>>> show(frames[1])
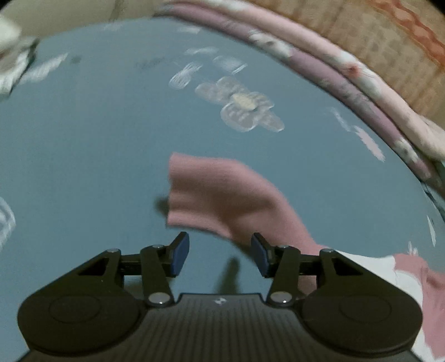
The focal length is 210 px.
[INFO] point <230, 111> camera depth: 0.388 meters
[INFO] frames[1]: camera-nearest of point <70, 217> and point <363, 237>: point <70, 217>
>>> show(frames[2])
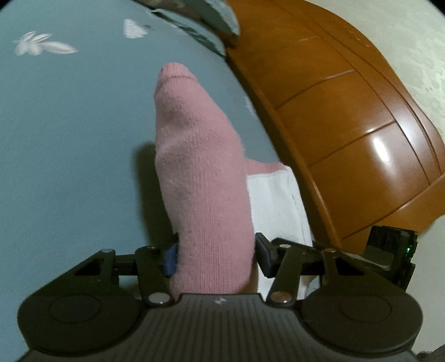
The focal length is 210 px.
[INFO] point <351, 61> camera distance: 0.582 meters
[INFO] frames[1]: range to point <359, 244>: 0.266 meters
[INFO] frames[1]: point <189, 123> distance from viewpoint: 0.327 meters
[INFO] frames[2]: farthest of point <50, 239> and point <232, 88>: point <232, 88>
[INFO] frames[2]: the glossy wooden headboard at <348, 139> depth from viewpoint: 0.562 meters
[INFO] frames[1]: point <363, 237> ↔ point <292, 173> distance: 0.163 meters
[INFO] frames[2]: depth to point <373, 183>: 0.500 meters
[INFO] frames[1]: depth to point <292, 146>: 0.372 meters
